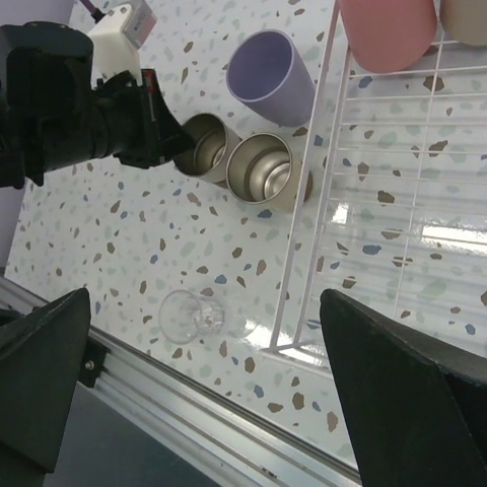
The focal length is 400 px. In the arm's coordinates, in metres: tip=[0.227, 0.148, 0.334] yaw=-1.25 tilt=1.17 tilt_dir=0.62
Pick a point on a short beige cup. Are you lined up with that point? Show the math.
Short beige cup: at (264, 171)
Spot straight below the gripper: (382, 317)
Error right in the image ~ -0.114 m
Error up in the image ~ 0.174 m
Image right, in the arm's axes = (cos(yaw), sin(yaw)) = (cos(-1.25), sin(-1.25)) = (0.315, -0.949)
Image up, in the arm's axes = (-sin(yaw), cos(yaw)) = (0.949, 0.315)
Move = error right * image right + error up * image up = -0.114 * (0.315, -0.949) + 0.174 * (0.949, 0.315) = (0.129, 0.163) m
New position = tip + move = (0.227, 0.148) + (0.129, 0.163) = (0.356, 0.311) m
Distance to move = sqrt(0.129**2 + 0.163**2) = 0.208 m
Lined up (within 0.02 m)? 0.208 >= 0.02, so no
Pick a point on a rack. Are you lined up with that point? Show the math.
Rack: at (419, 235)
Spot straight below the gripper: (382, 317)
Error right in the image ~ 0.042 m
Error up in the image ~ 0.081 m
Image right, in the arm's axes = (cos(yaw), sin(yaw)) = (cos(-1.25), sin(-1.25)) = (0.315, -0.949)
Image up, in the arm's axes = (-sin(yaw), cos(yaw)) = (0.949, 0.315)
Move = error right * image right + error up * image up = 0.042 * (0.315, -0.949) + 0.081 * (0.949, 0.315) = (0.090, -0.014) m
New position = tip + move = (0.227, 0.148) + (0.090, -0.014) = (0.317, 0.134) m
Distance to move = sqrt(0.090**2 + (-0.014)**2) = 0.091 m
Lined up (within 0.02 m)? 0.091 >= 0.02, so no
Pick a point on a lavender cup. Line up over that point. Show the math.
Lavender cup: at (268, 78)
Spot straight below the gripper: (382, 317)
Error right in the image ~ -0.091 m
Error up in the image ~ 0.273 m
Image right, in the arm's axes = (cos(yaw), sin(yaw)) = (cos(-1.25), sin(-1.25)) = (0.315, -0.949)
Image up, in the arm's axes = (-sin(yaw), cos(yaw)) = (0.949, 0.315)
Move = error right * image right + error up * image up = -0.091 * (0.315, -0.949) + 0.273 * (0.949, 0.315) = (0.230, 0.172) m
New position = tip + move = (0.227, 0.148) + (0.230, 0.172) = (0.457, 0.320) m
Distance to move = sqrt(0.230**2 + 0.172**2) = 0.287 m
Lined up before the move (within 0.02 m)? 0.287 >= 0.02, so no
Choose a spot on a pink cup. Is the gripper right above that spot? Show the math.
Pink cup: at (390, 32)
Spot straight below the gripper: (382, 317)
Error right in the image ~ 0.047 m
Error up in the image ~ 0.239 m
Image right, in the arm's axes = (cos(yaw), sin(yaw)) = (cos(-1.25), sin(-1.25)) = (0.315, -0.949)
Image up, in the arm's axes = (-sin(yaw), cos(yaw)) = (0.949, 0.315)
Move = error right * image right + error up * image up = 0.047 * (0.315, -0.949) + 0.239 * (0.949, 0.315) = (0.242, 0.031) m
New position = tip + move = (0.227, 0.148) + (0.242, 0.031) = (0.469, 0.179) m
Distance to move = sqrt(0.242**2 + 0.031**2) = 0.244 m
Lined up (within 0.02 m)? 0.244 >= 0.02, so no
